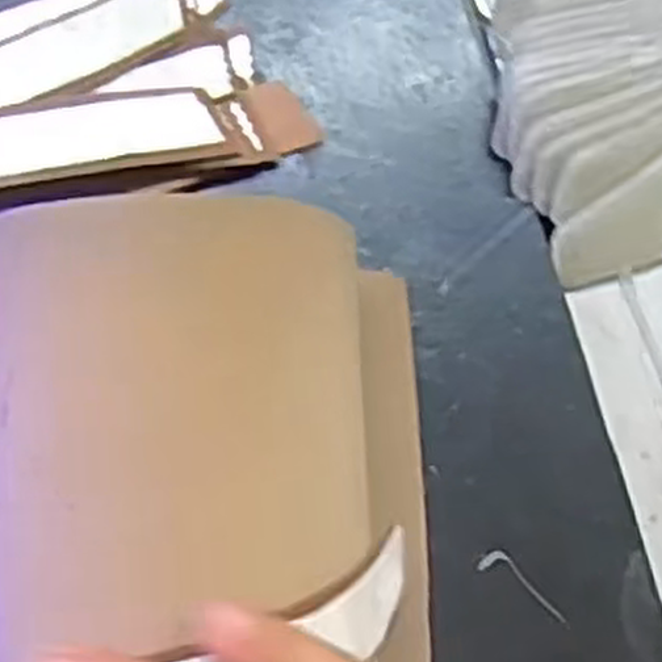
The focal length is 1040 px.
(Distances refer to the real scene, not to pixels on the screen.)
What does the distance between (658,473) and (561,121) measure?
133mm

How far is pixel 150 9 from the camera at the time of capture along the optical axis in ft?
1.130

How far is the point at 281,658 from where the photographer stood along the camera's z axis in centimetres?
21.5

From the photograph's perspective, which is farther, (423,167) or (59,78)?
(423,167)

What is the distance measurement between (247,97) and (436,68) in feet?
0.222

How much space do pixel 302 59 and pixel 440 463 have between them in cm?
14.7

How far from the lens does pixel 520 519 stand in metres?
0.356

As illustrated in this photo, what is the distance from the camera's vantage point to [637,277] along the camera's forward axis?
0.387 metres

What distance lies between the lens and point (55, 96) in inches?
12.85

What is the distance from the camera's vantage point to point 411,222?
0.364m

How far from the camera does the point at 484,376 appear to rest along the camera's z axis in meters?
0.358

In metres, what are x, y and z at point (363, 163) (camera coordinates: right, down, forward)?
(0.011, -0.058, 0.364)

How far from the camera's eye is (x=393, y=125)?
0.366m

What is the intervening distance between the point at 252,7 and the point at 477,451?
17.2 centimetres

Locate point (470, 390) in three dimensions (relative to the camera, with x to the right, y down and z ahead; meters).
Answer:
(0.047, 0.020, 0.356)

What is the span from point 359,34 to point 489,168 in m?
0.065

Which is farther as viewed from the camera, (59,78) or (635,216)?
(635,216)

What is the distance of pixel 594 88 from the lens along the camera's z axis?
347mm

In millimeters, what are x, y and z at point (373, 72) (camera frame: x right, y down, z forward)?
(15, -90, 367)

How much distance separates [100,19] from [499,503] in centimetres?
20.9
